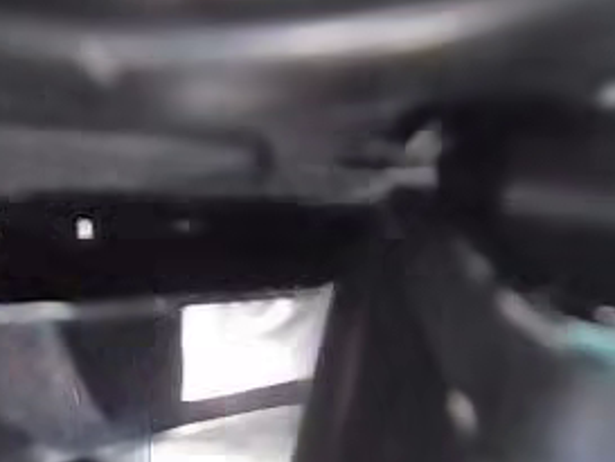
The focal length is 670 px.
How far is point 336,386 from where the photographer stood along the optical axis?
6.7 cm

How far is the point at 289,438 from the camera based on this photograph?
119mm

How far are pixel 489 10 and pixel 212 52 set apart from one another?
0.02 m

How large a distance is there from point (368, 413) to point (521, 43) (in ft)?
0.10

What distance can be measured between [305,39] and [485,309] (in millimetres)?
23

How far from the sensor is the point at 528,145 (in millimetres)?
55

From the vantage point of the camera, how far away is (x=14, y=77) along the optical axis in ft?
0.16

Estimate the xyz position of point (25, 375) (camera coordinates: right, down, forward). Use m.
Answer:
(-0.048, 0.024, 0.107)

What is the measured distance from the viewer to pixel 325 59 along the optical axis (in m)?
0.05

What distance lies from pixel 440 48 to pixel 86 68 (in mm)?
24

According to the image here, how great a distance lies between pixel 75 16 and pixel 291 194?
2.7cm

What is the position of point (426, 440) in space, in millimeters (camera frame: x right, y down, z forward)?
(9, 17, 53)

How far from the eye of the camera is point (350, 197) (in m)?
0.07

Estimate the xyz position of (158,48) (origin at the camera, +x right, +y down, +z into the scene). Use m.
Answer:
(-0.010, -0.012, 0.048)

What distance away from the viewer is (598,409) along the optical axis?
4.6cm

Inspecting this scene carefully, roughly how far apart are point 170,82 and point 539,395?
0.03 meters

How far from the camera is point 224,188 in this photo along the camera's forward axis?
2.55 inches

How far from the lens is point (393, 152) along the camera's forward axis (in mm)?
58
